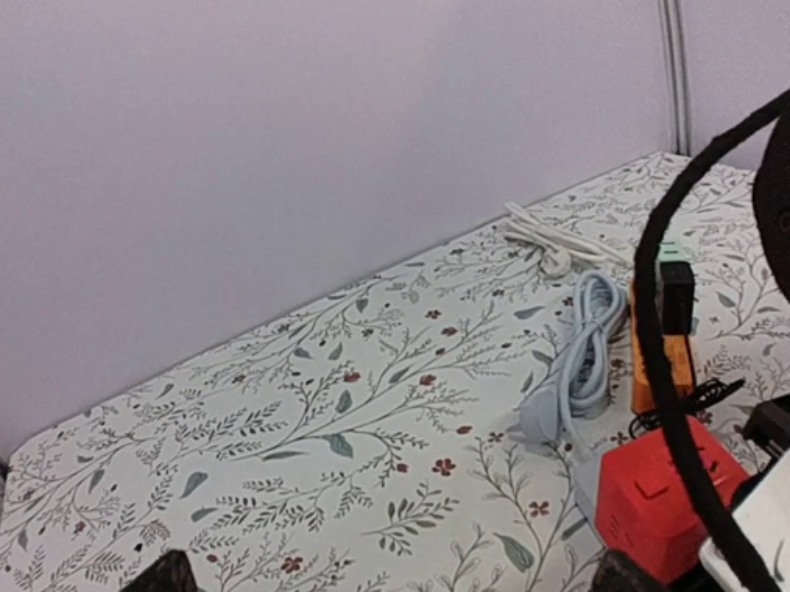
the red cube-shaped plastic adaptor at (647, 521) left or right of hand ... Right
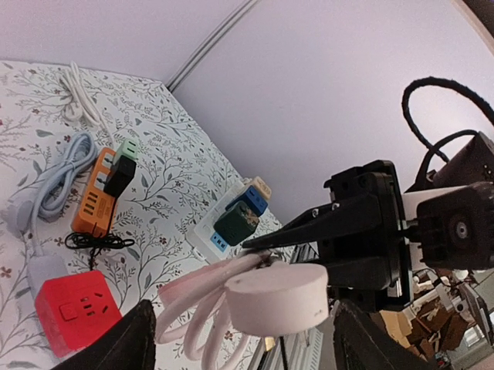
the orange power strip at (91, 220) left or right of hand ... Left
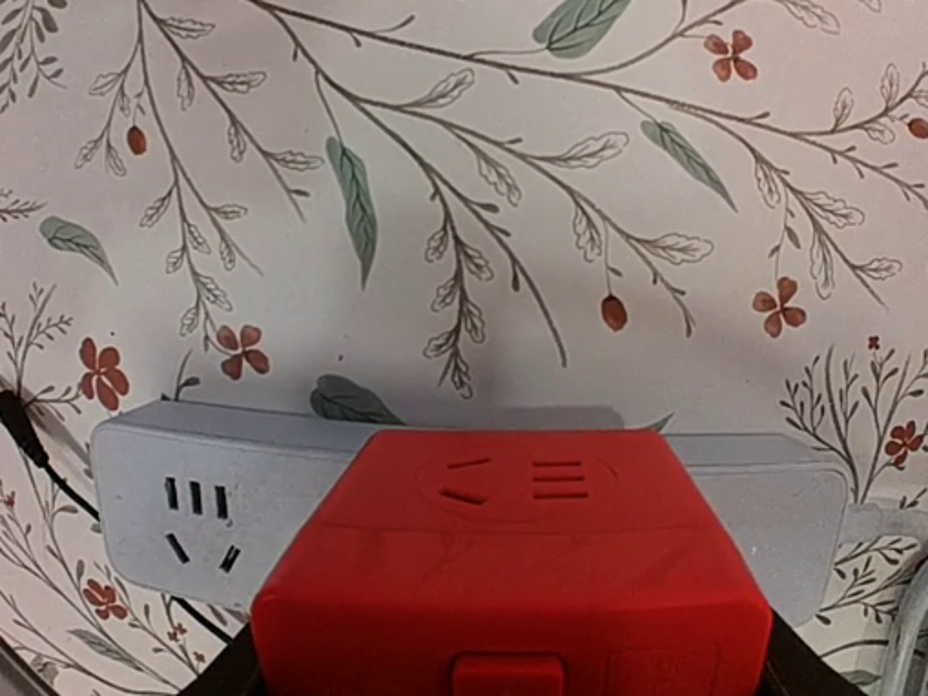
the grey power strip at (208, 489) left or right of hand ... Left
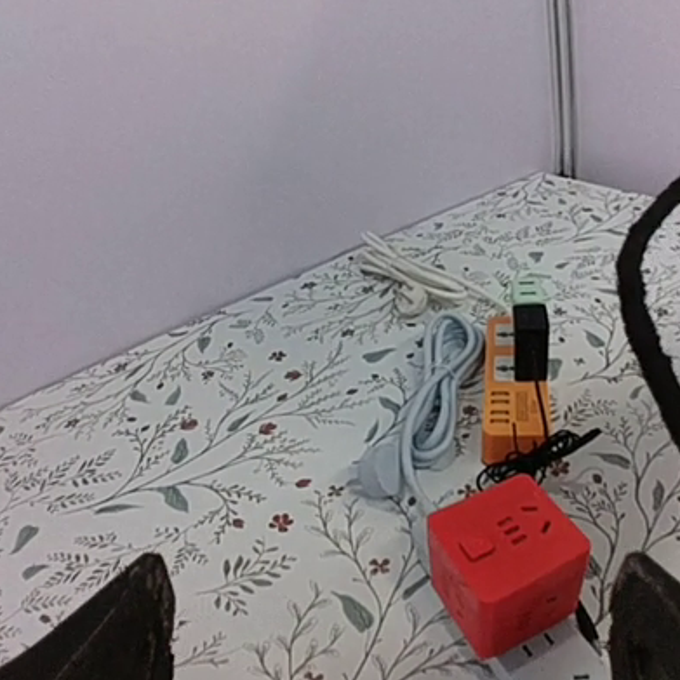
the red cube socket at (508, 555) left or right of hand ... Right
